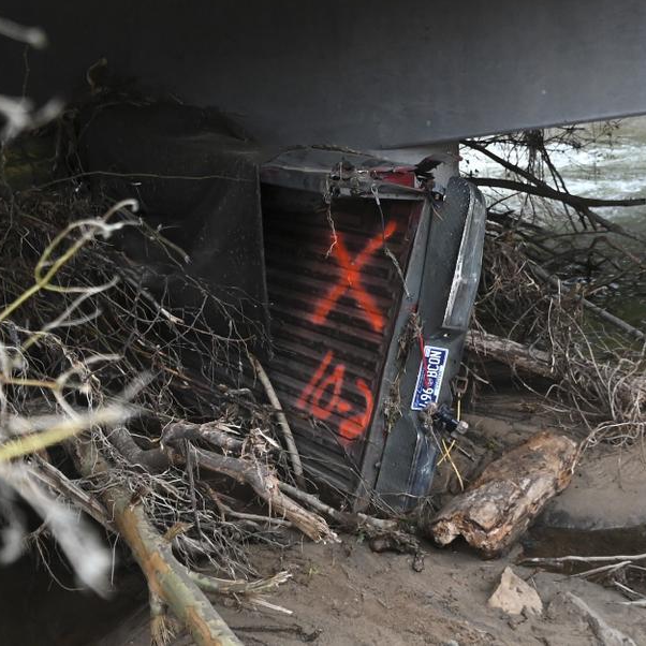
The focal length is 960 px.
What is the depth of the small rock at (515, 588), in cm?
414.5
